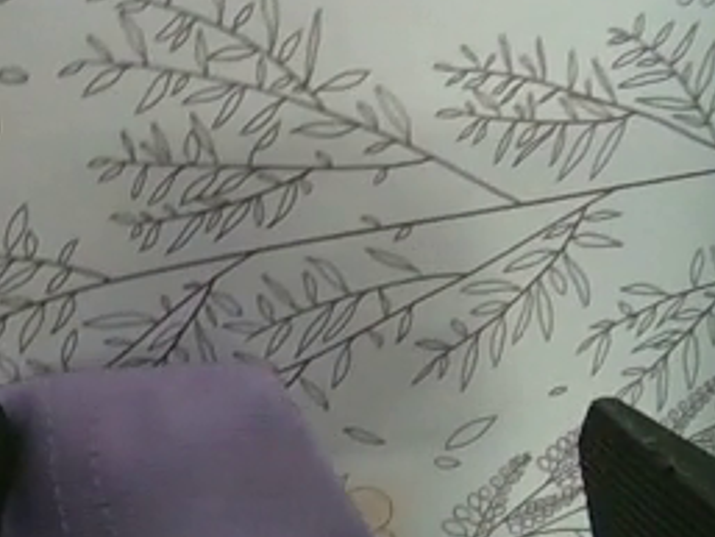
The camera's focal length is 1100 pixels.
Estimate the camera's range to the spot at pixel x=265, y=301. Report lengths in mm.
Around 160 millimeters
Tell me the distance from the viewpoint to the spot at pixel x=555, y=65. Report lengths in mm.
Around 162 millimeters
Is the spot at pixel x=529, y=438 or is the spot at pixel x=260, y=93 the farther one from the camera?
The spot at pixel x=529, y=438
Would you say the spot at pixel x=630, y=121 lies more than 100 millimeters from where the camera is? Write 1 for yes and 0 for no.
1
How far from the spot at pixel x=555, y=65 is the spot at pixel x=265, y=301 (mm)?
Around 55 millimeters
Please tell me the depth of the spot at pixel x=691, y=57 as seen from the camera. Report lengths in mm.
Around 169 millimeters
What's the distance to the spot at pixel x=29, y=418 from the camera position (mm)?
Around 152 millimeters
